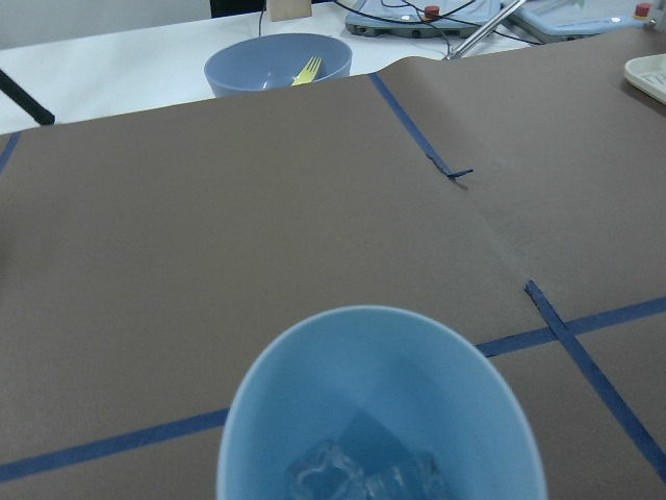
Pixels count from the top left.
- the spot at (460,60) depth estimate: 0.576 m.
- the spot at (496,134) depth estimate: 0.447 m.
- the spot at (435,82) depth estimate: 0.536 m.
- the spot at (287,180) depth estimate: 0.416 m.
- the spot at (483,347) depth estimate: 0.277 m.
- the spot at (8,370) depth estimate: 0.291 m.
